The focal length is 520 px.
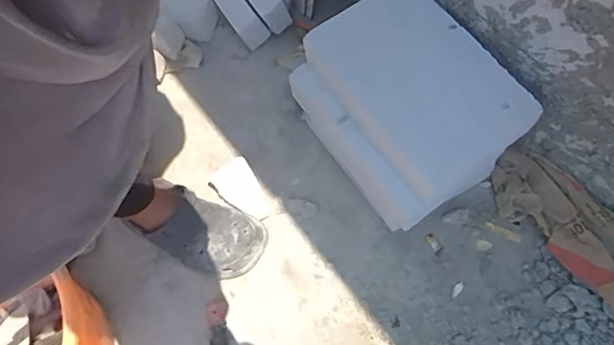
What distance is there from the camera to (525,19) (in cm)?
63.3

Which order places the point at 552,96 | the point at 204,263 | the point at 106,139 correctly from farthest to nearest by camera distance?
1. the point at 204,263
2. the point at 552,96
3. the point at 106,139

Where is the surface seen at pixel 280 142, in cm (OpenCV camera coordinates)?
(-4.6, -5.7, 94.0)

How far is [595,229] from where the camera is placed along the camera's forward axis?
750mm

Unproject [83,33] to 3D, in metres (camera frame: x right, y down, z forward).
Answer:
(-0.074, -0.047, 0.173)

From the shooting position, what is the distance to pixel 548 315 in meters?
0.79

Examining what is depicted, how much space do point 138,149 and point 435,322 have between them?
64.7 centimetres

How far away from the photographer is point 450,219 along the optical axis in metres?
0.83

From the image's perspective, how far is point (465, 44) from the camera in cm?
73.5

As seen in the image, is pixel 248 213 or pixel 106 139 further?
pixel 248 213

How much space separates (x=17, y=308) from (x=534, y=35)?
0.84 m

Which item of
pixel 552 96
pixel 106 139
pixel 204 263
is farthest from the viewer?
pixel 204 263

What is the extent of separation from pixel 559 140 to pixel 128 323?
0.72m

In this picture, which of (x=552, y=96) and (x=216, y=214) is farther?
(x=216, y=214)

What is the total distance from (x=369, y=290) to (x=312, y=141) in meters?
0.27

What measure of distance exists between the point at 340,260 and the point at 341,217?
7.1 centimetres

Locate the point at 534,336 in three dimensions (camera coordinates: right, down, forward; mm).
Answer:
(336, 239, 781)

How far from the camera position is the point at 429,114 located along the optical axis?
72.8cm

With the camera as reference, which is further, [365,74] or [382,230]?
[382,230]

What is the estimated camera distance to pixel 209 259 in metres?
0.84

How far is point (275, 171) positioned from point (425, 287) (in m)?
0.32

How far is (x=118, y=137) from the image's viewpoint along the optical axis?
0.885 feet

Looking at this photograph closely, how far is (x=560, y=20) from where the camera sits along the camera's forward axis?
1.912 ft
